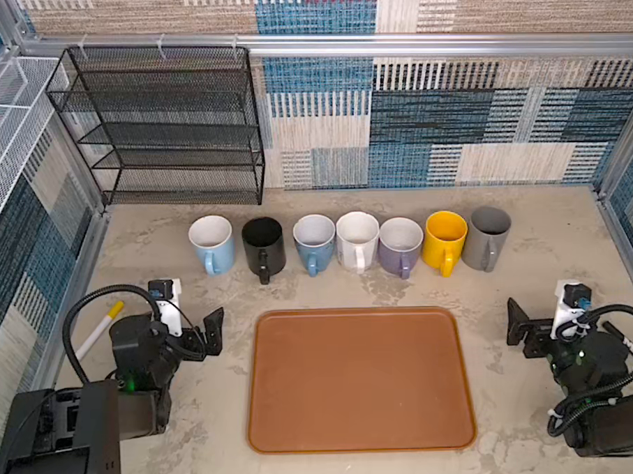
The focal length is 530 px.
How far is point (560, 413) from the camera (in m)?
0.737
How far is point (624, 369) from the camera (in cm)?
69.3
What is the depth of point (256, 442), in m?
0.862
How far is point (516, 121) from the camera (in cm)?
114.4
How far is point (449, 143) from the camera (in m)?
1.193
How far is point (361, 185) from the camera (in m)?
1.266
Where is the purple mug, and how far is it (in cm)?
(400, 241), 110.2 cm
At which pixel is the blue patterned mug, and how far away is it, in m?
(314, 235), 1.063 m
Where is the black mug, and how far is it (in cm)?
(263, 240), 102.6 cm
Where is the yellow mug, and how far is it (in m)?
(445, 231), 1.077 m
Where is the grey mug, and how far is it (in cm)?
(489, 226), 101.6 cm
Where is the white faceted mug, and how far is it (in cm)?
(358, 233), 105.9 cm
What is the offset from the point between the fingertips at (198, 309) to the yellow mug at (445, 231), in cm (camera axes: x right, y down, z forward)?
47.0, -14.2, 13.0
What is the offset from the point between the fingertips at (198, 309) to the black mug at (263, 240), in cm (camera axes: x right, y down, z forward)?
10.6, -12.3, 7.8
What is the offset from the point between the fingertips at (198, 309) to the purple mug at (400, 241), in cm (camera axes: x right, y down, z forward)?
38.0, -12.2, 15.4
